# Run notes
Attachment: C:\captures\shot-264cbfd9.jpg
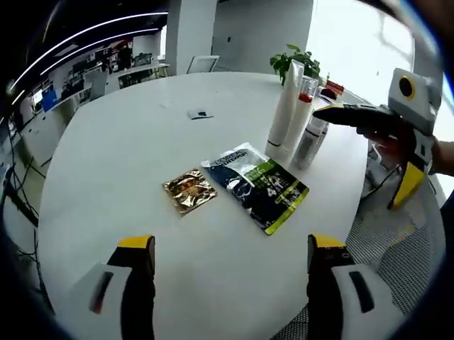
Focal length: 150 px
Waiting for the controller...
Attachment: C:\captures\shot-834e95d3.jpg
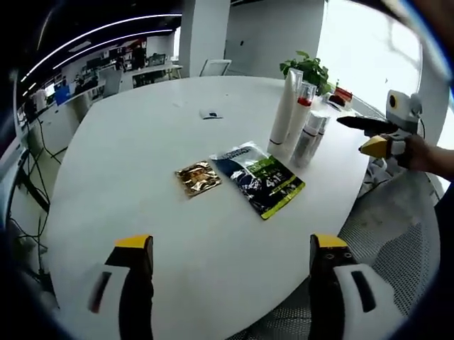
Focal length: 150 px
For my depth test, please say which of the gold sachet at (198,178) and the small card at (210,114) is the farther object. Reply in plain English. The small card lies farther out.
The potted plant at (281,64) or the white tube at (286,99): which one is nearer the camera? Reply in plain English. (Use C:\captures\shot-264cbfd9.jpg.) The white tube is closer.
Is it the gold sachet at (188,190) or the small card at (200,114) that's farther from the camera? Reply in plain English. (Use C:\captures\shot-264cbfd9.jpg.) The small card is farther.
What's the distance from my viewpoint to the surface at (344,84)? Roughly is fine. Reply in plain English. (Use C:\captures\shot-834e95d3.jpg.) It's roughly 152 cm from the lens.
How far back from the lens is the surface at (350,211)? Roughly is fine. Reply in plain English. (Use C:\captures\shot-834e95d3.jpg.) The camera is 23 cm from the surface at (350,211).
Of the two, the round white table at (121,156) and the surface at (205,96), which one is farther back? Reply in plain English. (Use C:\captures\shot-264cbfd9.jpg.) The surface at (205,96) is further.
